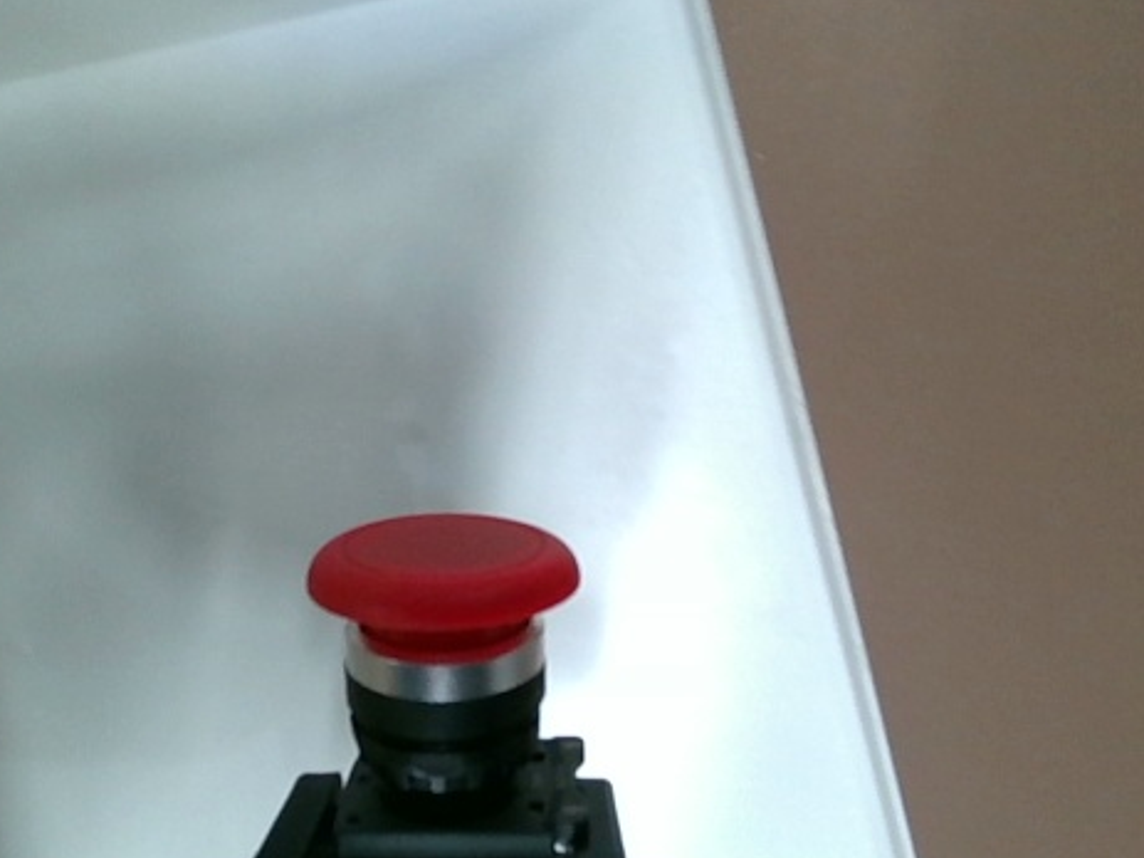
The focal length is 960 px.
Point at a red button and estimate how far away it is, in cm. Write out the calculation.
Pixel: (436, 584)
Endpoints: (310, 588), (574, 588)
Size in pixels = 574 - 310 = 264 px
Actual size: about 3.8 cm
Distance = focal length * actual size / size in pixels = 960 * 3.8 / 264 = 13.8 cm
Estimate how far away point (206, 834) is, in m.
0.229
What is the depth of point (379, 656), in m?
0.133
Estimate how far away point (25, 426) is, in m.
0.227
